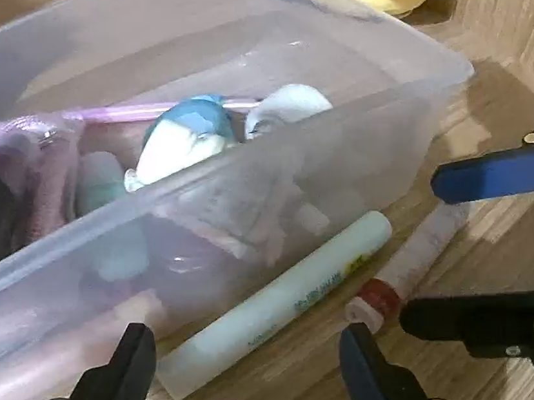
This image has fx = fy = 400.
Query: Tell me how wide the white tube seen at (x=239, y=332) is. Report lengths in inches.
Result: 0.6 in
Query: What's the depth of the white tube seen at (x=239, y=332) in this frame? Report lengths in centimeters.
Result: 12.9 cm
